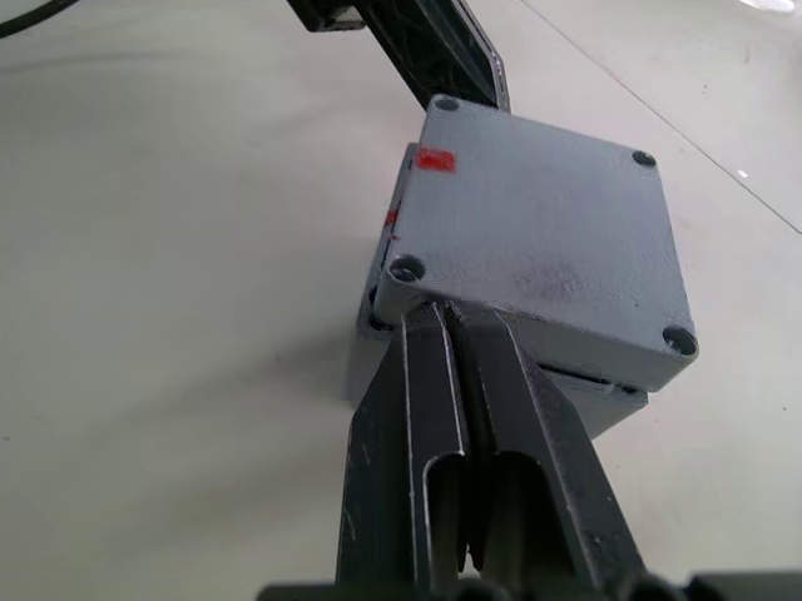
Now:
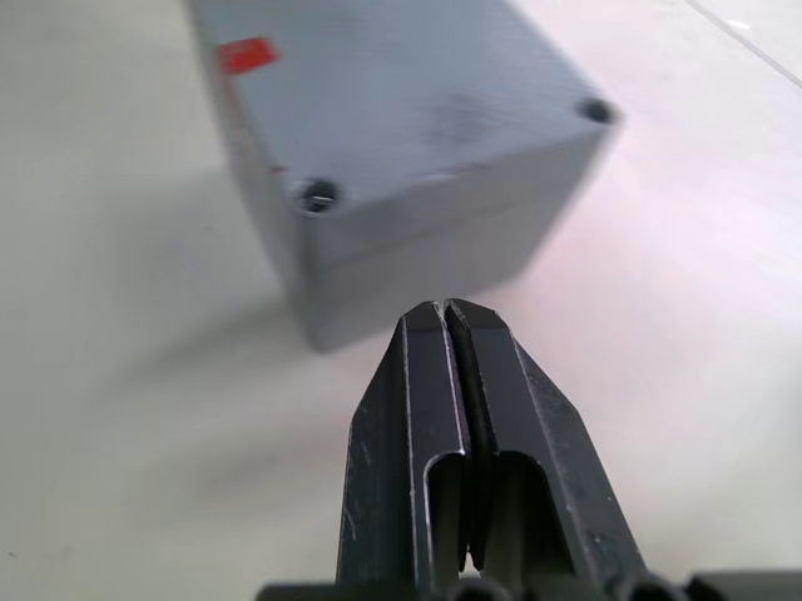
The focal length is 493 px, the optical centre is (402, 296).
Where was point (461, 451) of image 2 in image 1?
on the gripper
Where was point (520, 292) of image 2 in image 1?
hidden
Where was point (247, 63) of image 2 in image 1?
moved
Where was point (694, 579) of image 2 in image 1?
on the gripper
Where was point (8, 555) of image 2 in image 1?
out of view
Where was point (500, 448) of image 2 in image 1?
on the gripper
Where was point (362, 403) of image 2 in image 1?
on the gripper
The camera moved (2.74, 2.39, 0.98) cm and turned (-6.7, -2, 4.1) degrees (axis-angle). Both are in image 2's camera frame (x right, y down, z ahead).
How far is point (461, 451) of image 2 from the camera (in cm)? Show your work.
Same point in image 1: it moves with the camera, so can't triangulate
Estimated depth ≈ 6.0 cm
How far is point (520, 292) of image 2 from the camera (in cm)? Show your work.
Same point in image 1: hidden, so can't triangulate
Estimated depth ≈ 14.3 cm
